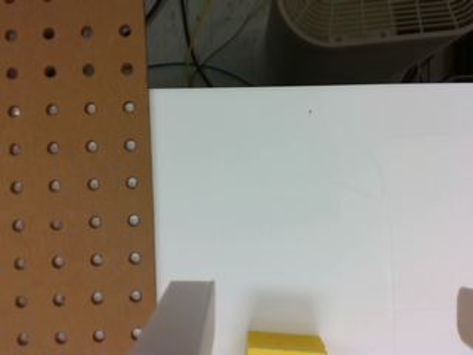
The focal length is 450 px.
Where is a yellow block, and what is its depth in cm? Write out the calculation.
Pixel: (286, 342)
Edges: (247, 343), (322, 343)
Apparent size = 322 − 247 = 75 px
Real size ≈ 5.0 cm
Depth = focal length × real size / apparent size = 450 × 5.0 / 75 = 30.0 cm
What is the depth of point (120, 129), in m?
0.307
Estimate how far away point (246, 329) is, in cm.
30.5
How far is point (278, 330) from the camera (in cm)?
30.5
